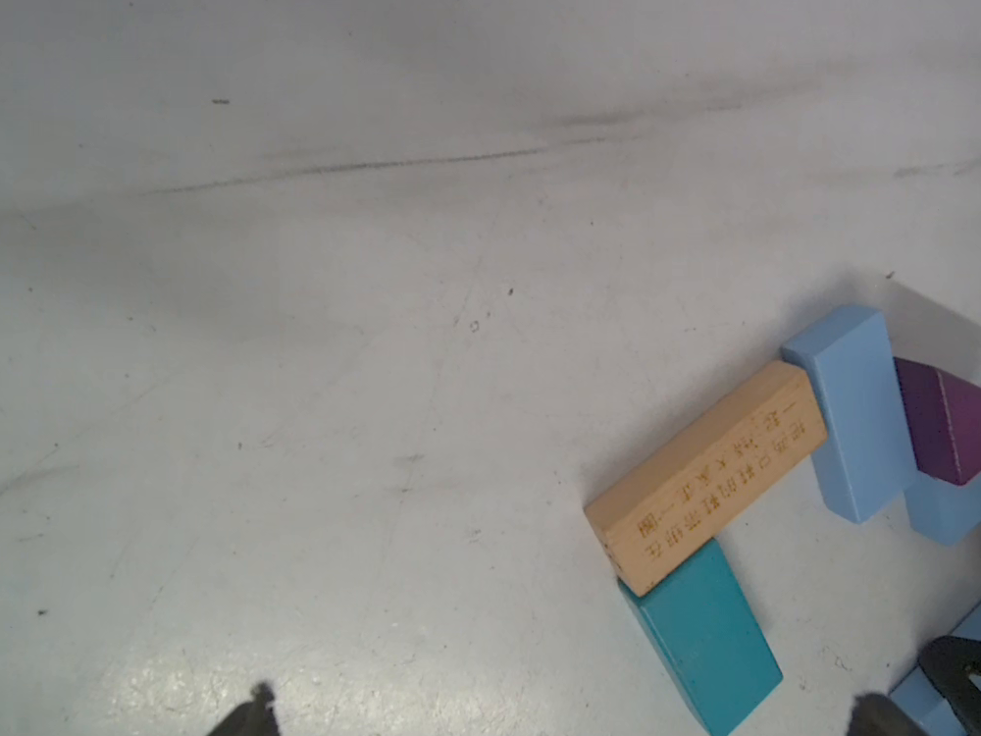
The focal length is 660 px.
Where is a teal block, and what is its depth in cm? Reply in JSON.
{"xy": [700, 642], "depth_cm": 19.7}
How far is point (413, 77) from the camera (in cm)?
15.1
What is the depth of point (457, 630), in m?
0.181
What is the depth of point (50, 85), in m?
0.126
